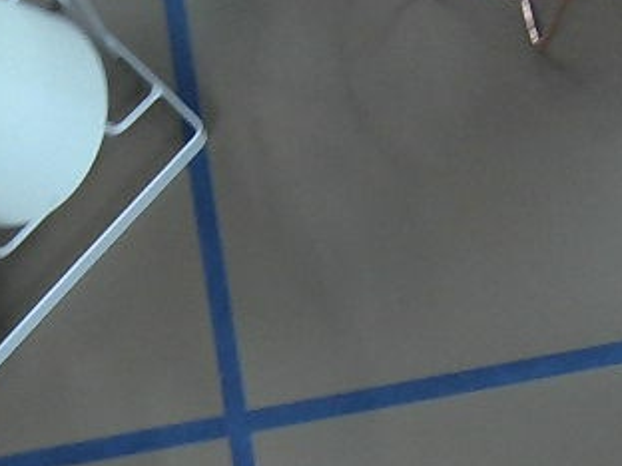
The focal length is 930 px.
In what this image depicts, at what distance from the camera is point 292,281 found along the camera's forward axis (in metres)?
0.414

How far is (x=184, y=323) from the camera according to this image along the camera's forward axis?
0.412 m

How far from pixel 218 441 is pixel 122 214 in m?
0.110

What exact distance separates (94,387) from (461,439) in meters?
0.163

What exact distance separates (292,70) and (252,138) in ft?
0.119

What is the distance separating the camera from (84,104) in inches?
12.93

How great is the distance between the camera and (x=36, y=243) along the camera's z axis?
42.2 centimetres

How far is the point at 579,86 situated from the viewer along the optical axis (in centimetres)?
42.4

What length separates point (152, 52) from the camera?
43.6cm

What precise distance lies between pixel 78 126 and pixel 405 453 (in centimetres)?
19.1

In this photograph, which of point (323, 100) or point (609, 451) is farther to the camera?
point (323, 100)

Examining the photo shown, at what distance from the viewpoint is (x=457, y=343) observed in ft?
1.328

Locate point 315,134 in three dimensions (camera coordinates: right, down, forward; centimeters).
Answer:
(0.3, -4.4, 42.7)

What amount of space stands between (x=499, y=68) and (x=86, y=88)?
7.53 inches

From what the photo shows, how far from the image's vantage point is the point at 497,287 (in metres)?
0.409

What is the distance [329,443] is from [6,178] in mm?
175

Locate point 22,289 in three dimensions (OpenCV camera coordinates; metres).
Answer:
(-0.127, 0.026, 0.418)

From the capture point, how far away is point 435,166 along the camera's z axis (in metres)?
0.421

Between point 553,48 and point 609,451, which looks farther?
point 553,48

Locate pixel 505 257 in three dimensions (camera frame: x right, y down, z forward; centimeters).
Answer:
(8.7, 1.1, 41.1)
